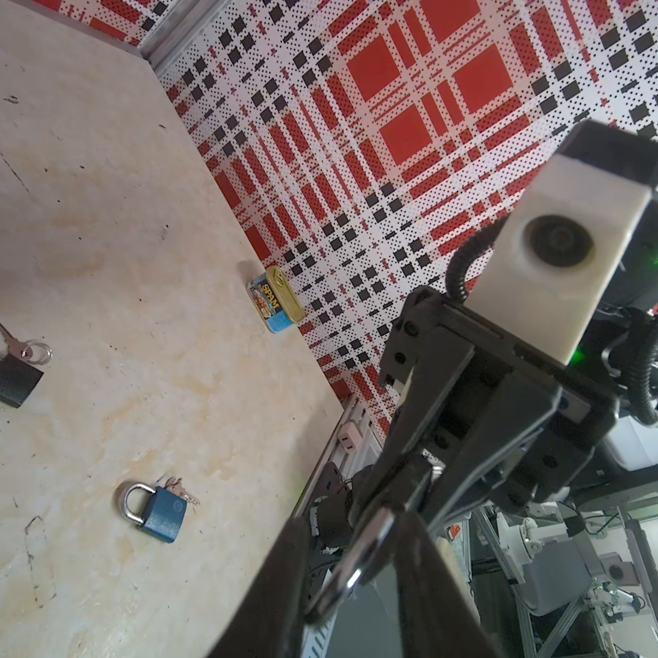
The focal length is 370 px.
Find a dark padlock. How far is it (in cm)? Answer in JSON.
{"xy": [13, 378], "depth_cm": 29.3}
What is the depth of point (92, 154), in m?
0.47
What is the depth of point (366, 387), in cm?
81.4
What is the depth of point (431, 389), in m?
0.15
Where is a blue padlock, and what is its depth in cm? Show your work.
Location: (159, 522)
Edge pixels: (120, 493), (181, 523)
Span in the image = √((181 − 120)² + (523 − 493)²) = 68 px
Actual span ≈ 6.2 cm
Depth = focal length × actual span / span in the image = 370 × 6.2 / 68 = 33.7 cm
